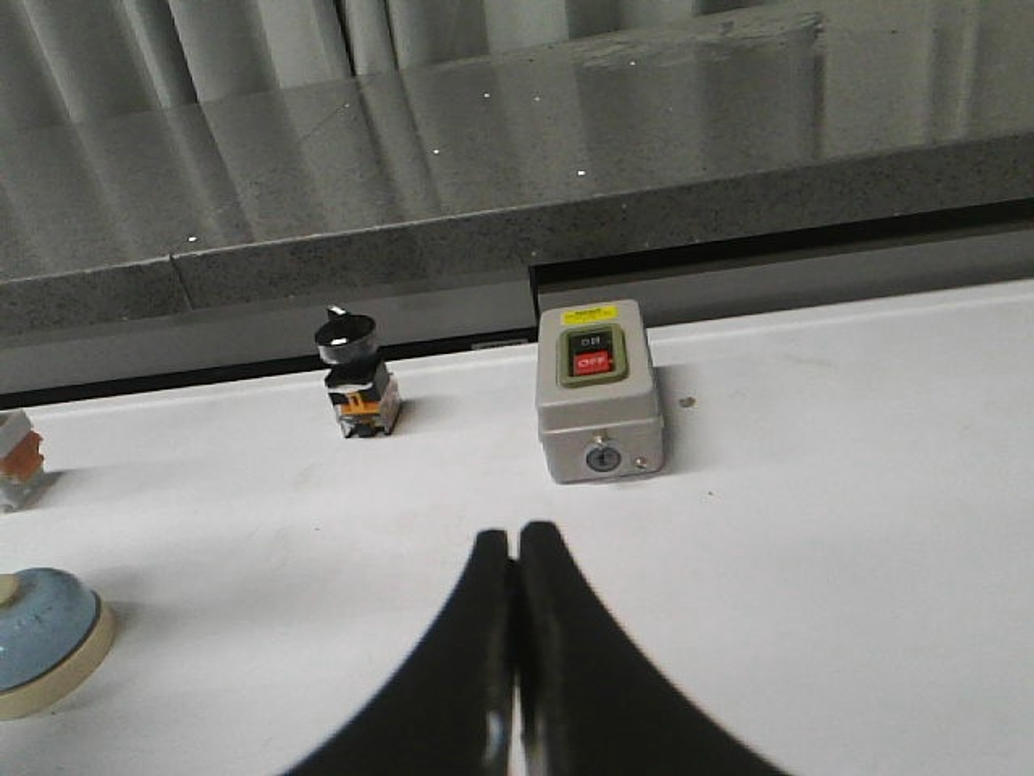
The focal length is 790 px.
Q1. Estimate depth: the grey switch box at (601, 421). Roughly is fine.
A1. about 37 centimetres

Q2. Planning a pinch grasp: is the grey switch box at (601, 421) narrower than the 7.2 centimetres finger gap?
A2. yep

